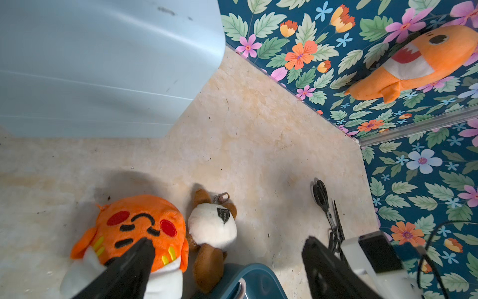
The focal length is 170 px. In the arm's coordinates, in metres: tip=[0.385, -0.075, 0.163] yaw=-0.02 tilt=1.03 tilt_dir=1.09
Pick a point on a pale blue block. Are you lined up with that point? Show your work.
Pale blue block: at (103, 64)
Spot straight below the gripper: (160, 236)
Offset right in the image ≈ -0.082 m
Offset up in the image ≈ 0.090 m
Image right, in the arm's axes = (cos(yaw), sin(yaw)) = (cos(-0.02), sin(-0.02)) = (1.000, -0.020)
Image up, in the arm's axes = (-sin(yaw), cos(yaw)) = (0.020, 1.000)
Move = offset right × image right + offset up × image up = -0.082 × (1.000, -0.020) + 0.090 × (0.020, 1.000) = (-0.080, 0.092) m
Target = tip + move = (0.385, -0.075) + (-0.080, 0.092) = (0.305, 0.017) m
Distance to move = √((-0.080)² + 0.092²) = 0.122 m
Lined up (within 0.02 m)? 0.122 ≥ 0.02, so no
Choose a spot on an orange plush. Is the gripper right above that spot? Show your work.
Orange plush: at (140, 220)
Spot straight below the gripper: (160, 236)
Offset right in the image ≈ -0.034 m
Offset up in the image ≈ 0.014 m
Image right, in the arm's axes = (cos(yaw), sin(yaw)) = (cos(-0.02), sin(-0.02)) = (1.000, -0.020)
Image up, in the arm's axes = (-sin(yaw), cos(yaw)) = (0.020, 1.000)
Move = offset right × image right + offset up × image up = -0.034 × (1.000, -0.020) + 0.014 × (0.020, 1.000) = (-0.034, 0.015) m
Target = tip + move = (0.385, -0.075) + (-0.034, 0.015) = (0.351, -0.060) m
Distance to move = √((-0.034)² + 0.015²) = 0.037 m
Lined up (within 0.02 m)? 0.037 ≥ 0.02, so no
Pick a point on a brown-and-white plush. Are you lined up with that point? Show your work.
Brown-and-white plush: at (211, 225)
Spot straight below the gripper: (160, 236)
Offset right in the image ≈ 0.048 m
Offset up in the image ≈ 0.011 m
Image right, in the arm's axes = (cos(yaw), sin(yaw)) = (cos(-0.02), sin(-0.02)) = (1.000, -0.020)
Image up, in the arm's axes = (-sin(yaw), cos(yaw)) = (0.020, 1.000)
Move = offset right × image right + offset up × image up = 0.048 × (1.000, -0.020) + 0.011 × (0.020, 1.000) = (0.048, 0.010) m
Target = tip + move = (0.385, -0.075) + (0.048, 0.010) = (0.433, -0.065) m
Distance to move = √(0.048² + 0.010²) = 0.049 m
Lined up (within 0.02 m)? 0.049 ≥ 0.02, so no
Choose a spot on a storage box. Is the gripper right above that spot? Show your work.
Storage box: at (258, 274)
Spot straight below the gripper: (160, 236)
Offset right in the image ≈ 0.112 m
Offset up in the image ≈ -0.043 m
Image right, in the arm's axes = (cos(yaw), sin(yaw)) = (cos(-0.02), sin(-0.02)) = (1.000, -0.020)
Image up, in the arm's axes = (-sin(yaw), cos(yaw)) = (0.020, 1.000)
Move = offset right × image right + offset up × image up = 0.112 × (1.000, -0.020) + (-0.043) × (0.020, 1.000) = (0.111, -0.045) m
Target = tip + move = (0.385, -0.075) + (0.111, -0.045) = (0.496, -0.120) m
Distance to move = √(0.111² + (-0.045)²) = 0.120 m
Lined up (within 0.02 m)? 0.120 ≥ 0.02, so no
